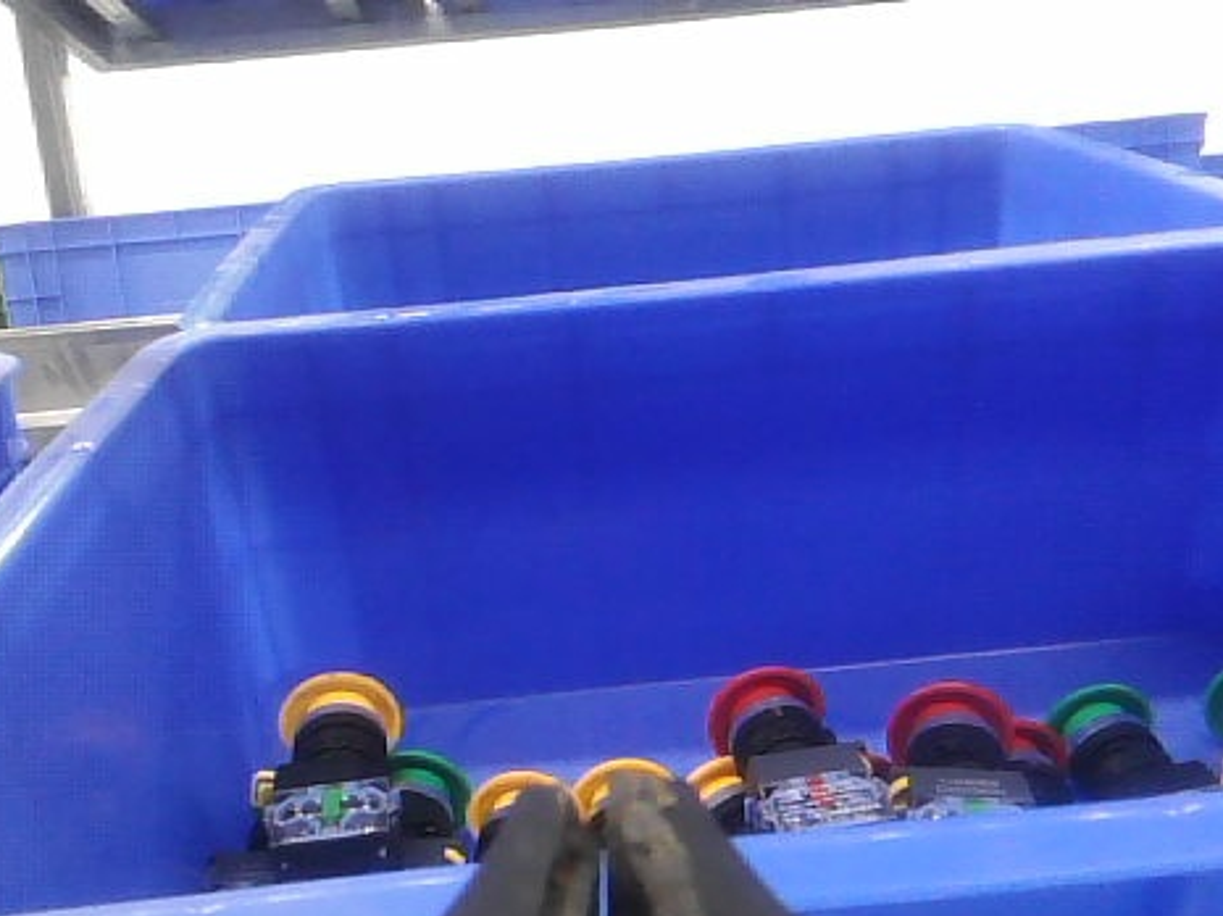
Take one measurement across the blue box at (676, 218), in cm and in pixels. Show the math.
Actual size ≈ 42.8 cm
Opposite edges: (230, 259), (1181, 173)
Size in the image = √((1181 − 230)² + (259 − 173)²) = 955 px
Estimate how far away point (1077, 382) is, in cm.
47.3
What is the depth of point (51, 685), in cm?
30.2
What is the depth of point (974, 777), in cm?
36.3
